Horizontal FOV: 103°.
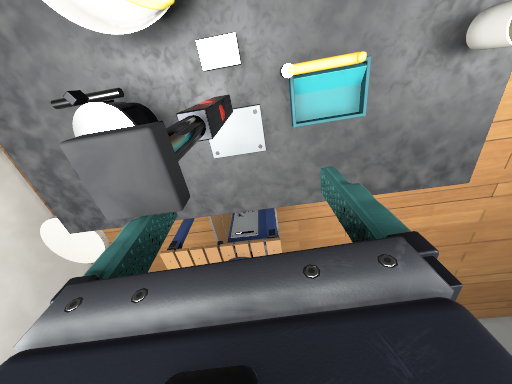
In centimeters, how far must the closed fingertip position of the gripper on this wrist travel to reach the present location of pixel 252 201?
51.7

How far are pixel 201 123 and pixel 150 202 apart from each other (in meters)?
0.131

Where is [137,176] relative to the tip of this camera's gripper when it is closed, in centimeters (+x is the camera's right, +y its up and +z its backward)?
(-5.6, 0.9, 4.1)

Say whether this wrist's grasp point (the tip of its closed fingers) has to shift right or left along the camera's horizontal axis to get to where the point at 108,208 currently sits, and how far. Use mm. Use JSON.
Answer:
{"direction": "left", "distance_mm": 80}

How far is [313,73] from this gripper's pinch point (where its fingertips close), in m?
0.403

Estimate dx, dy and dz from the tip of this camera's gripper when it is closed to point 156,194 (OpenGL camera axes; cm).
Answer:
(-4.9, -0.1, 3.6)

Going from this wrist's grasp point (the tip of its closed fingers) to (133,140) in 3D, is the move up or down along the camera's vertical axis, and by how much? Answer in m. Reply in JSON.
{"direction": "up", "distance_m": 0.026}

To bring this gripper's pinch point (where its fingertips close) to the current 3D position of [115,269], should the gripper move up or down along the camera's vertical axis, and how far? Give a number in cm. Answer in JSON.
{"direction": "down", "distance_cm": 3.4}

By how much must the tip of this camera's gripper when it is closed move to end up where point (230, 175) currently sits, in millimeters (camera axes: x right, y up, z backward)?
(-70, 51, -472)

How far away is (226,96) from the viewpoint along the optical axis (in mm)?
378

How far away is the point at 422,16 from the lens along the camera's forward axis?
1.435 ft

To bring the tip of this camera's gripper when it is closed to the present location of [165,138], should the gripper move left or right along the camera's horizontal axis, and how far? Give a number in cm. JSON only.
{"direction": "left", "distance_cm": 4.2}

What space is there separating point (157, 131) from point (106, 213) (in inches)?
2.44

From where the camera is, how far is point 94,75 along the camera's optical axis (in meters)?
0.498

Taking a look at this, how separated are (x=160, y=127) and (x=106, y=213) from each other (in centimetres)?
6.3

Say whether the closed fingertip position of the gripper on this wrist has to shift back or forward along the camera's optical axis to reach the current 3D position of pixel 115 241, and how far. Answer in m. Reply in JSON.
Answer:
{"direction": "back", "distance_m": 0.044}

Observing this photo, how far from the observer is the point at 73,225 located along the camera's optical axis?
725 mm

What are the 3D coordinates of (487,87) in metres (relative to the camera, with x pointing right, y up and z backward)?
(0.567, 0.256, -0.501)

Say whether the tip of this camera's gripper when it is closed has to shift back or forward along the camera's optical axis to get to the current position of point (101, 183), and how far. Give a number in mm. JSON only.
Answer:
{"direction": "back", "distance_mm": 39}

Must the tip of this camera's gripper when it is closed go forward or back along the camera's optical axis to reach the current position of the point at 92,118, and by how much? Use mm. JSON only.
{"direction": "forward", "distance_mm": 260}
